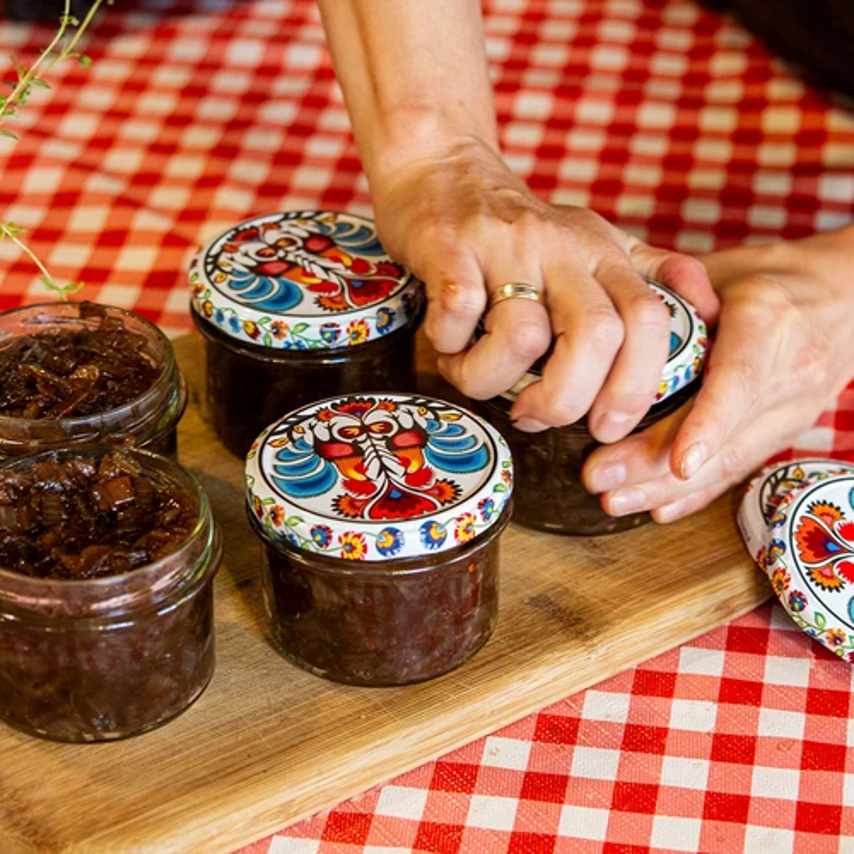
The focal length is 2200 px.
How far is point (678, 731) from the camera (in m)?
0.708
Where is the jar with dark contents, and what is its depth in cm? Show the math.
Location: (380, 537)
Endpoints: (380, 393), (380, 684)
Span in the image = 684 − 393 = 291 px
True span ≈ 9.2 cm
Depth = focal length × true span ÷ span in the image = 2200 × 9.2 ÷ 291 = 69.6 cm
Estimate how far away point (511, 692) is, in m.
0.712
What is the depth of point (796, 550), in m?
0.742
